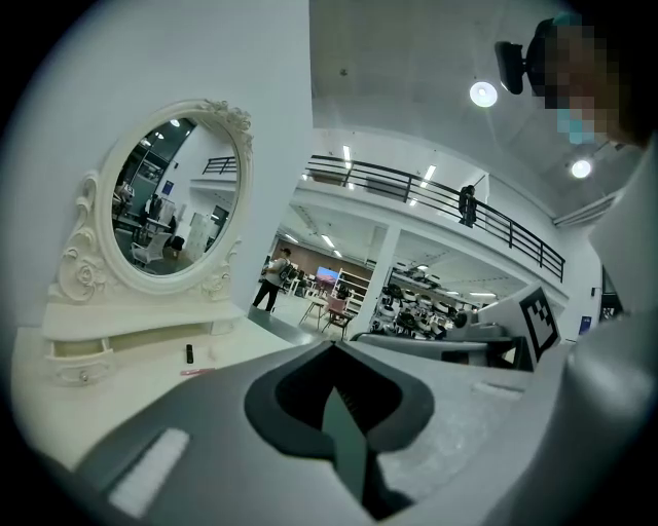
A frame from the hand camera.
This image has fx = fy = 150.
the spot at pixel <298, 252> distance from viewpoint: 510 cm.
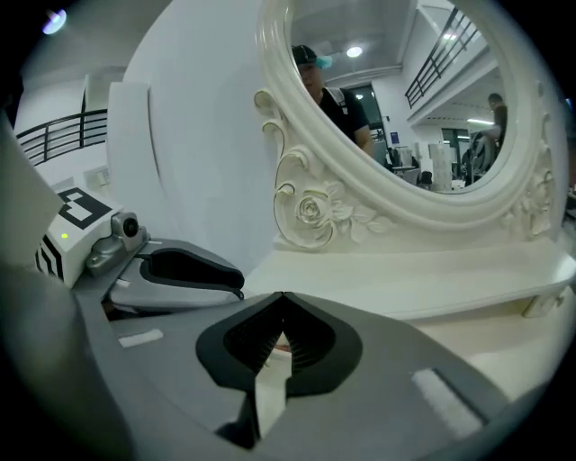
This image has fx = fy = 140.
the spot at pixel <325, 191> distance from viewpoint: 21 cm.
